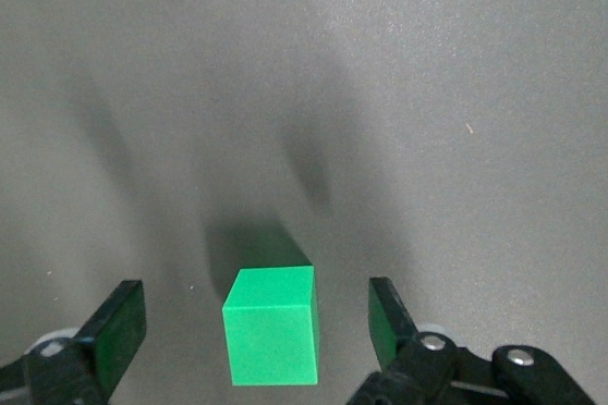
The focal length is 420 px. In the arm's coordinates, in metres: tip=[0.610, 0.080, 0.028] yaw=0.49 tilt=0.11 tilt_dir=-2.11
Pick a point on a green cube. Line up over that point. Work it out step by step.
Green cube: pixel (271, 327)
Going straight down, the gripper lands at: (258, 310)
Error right in the image ≈ 0.006 m
Error up in the image ≈ -0.006 m
Image right, in the arm's axes = (cos(yaw), sin(yaw)) = (cos(0.49), sin(0.49)) = (0.882, 0.471)
Image up, in the arm's axes = (-sin(yaw), cos(yaw)) = (-0.471, 0.882)
Move = error right * image right + error up * image up = 0.006 * (0.882, 0.471) + (-0.006) * (-0.471, 0.882) = (0.008, -0.002) m
New position = tip + move = (0.610, 0.080) + (0.008, -0.002) = (0.618, 0.078) m
Distance to move = sqrt(0.008^2 + (-0.002)^2) = 0.008 m
Lined up before the move (within 0.02 m)? 0.008 < 0.02, so yes
